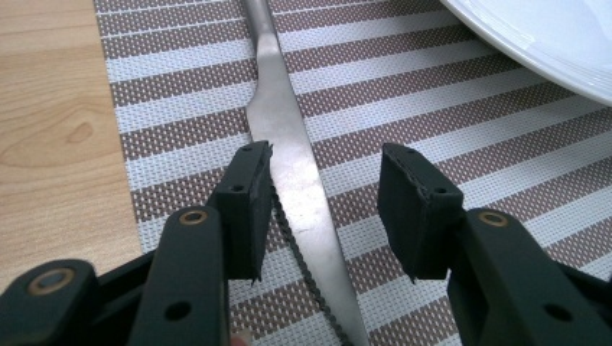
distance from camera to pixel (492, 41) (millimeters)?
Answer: ~109 millimeters
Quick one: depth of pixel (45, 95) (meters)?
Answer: ~0.11 meters
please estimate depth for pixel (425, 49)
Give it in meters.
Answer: ~0.15 meters
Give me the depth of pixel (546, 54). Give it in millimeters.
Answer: ~119 millimeters
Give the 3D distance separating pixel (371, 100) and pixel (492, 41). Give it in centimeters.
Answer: ~5 centimeters
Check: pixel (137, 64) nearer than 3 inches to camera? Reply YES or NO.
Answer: NO
